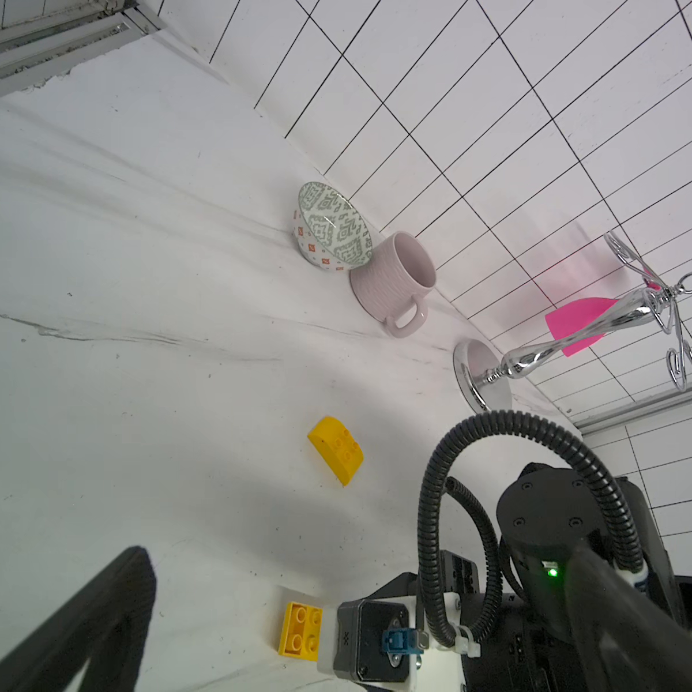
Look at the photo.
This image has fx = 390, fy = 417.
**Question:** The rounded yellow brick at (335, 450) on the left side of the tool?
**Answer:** yes

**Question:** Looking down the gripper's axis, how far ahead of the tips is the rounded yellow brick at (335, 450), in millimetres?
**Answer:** 244

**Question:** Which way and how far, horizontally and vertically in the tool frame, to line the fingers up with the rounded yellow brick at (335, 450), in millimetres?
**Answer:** 27 left and 176 down

